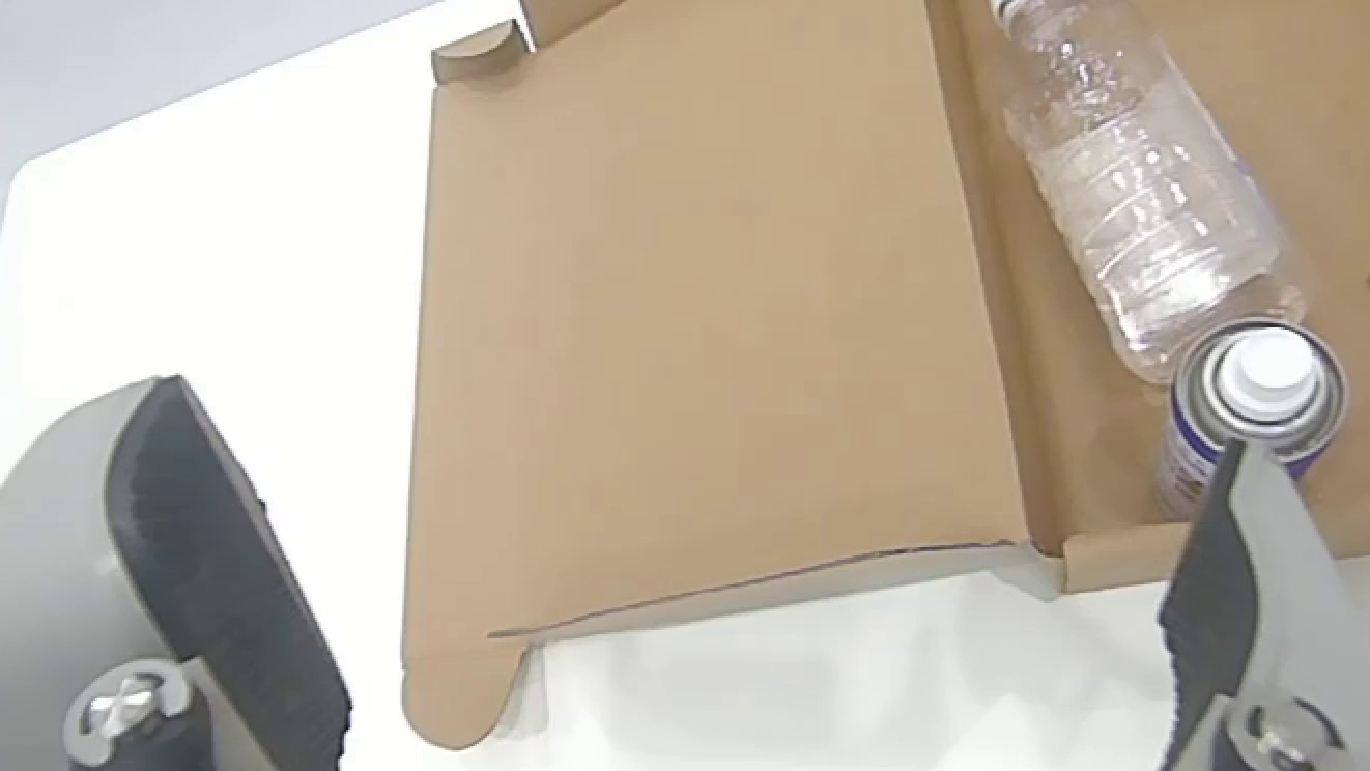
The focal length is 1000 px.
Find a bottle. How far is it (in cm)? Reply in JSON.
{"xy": [1165, 222], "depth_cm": 33.7}
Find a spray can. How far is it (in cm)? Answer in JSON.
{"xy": [1259, 382], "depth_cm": 25.9}
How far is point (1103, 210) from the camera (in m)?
0.350
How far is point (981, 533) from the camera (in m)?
0.310
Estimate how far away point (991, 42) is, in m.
0.446
